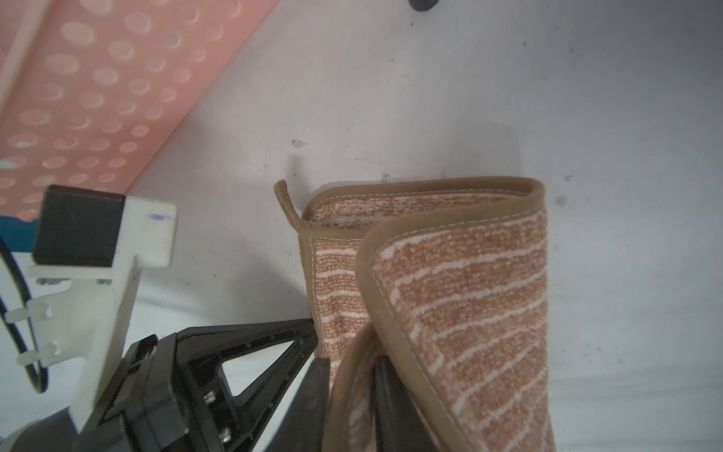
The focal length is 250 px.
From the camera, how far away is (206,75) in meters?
0.151

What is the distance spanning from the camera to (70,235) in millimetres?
107

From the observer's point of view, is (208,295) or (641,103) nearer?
(641,103)

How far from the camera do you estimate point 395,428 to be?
0.064m

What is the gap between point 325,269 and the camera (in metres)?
0.156

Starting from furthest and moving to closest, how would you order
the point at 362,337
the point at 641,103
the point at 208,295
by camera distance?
the point at 208,295
the point at 641,103
the point at 362,337

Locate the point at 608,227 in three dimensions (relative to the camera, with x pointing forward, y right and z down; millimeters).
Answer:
(129, 129, 1)

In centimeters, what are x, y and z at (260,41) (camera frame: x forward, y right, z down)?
(15.0, -5.5, -10.2)

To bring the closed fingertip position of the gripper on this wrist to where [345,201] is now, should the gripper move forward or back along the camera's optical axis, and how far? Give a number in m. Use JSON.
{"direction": "forward", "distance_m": 0.060}

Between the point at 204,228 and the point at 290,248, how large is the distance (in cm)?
6.8

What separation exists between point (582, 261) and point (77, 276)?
240 millimetres

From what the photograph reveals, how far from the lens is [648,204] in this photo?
0.123 metres

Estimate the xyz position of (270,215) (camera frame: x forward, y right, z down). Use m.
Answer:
(0.170, -0.056, -0.006)

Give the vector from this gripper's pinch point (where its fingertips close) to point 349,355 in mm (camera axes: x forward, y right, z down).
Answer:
(-15, -2, -12)

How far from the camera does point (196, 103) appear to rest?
0.166 m

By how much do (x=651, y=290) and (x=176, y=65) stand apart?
0.886ft

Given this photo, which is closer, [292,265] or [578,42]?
[578,42]

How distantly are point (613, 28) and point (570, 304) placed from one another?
0.415 feet

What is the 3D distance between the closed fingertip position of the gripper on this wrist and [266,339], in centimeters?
7.6

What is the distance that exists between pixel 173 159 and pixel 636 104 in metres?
0.266

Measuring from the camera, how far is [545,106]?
0.410 feet

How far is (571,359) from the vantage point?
0.145 m

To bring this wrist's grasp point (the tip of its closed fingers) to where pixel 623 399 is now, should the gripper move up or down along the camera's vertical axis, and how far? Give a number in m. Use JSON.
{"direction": "down", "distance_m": 0.041}

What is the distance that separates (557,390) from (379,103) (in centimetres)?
18.8

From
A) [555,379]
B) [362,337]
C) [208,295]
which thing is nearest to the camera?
[362,337]

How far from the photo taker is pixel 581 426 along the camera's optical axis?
0.497ft
